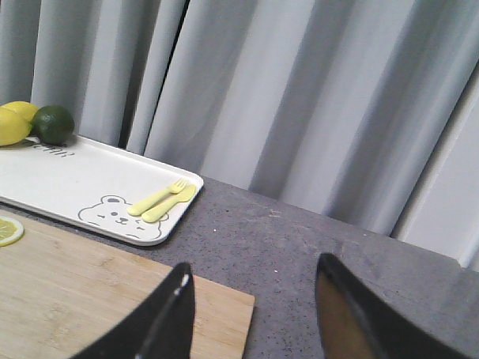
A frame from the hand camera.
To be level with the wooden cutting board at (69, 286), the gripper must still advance 229 millimeters.
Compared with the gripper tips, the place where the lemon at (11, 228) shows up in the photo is higher.
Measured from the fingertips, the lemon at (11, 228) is 419 millimeters away.
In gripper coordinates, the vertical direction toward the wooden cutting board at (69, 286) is down.
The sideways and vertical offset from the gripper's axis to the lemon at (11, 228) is 271 millimeters left and 133 millimeters down.
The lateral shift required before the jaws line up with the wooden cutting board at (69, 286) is 185 millimeters left.
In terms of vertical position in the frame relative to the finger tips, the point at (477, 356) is further down.
